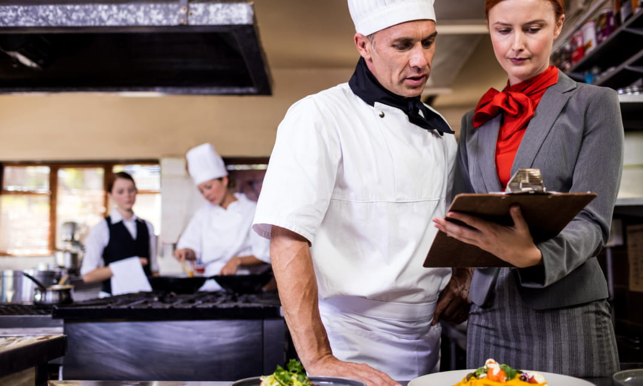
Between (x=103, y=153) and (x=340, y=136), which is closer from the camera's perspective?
(x=340, y=136)

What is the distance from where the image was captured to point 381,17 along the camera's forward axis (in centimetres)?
127

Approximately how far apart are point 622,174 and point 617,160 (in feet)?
3.02

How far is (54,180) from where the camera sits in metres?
6.66

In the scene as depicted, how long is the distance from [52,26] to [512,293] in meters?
1.91

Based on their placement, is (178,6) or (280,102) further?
(280,102)

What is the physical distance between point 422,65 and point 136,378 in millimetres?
1780

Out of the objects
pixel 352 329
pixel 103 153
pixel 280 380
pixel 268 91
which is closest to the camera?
pixel 280 380

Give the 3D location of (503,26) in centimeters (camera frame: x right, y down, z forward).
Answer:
(38, -35, 110)

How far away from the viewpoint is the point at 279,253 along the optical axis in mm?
1106

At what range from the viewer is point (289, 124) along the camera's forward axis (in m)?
1.20

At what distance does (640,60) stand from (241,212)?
2927 millimetres

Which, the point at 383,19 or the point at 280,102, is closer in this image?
the point at 383,19

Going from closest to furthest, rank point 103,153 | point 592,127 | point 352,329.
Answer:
point 592,127
point 352,329
point 103,153

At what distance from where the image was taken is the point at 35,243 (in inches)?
259

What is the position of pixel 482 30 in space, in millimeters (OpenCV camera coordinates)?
(1031, -1037, 3365)

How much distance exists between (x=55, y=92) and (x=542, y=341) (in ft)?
8.56

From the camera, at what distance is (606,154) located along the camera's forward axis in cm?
103

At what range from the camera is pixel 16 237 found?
6.56 m

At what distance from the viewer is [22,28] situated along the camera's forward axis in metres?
2.04

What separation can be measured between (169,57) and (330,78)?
4118 mm

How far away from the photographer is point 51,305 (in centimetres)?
250

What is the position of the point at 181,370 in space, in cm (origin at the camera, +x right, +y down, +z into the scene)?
(-59, 75, 224)
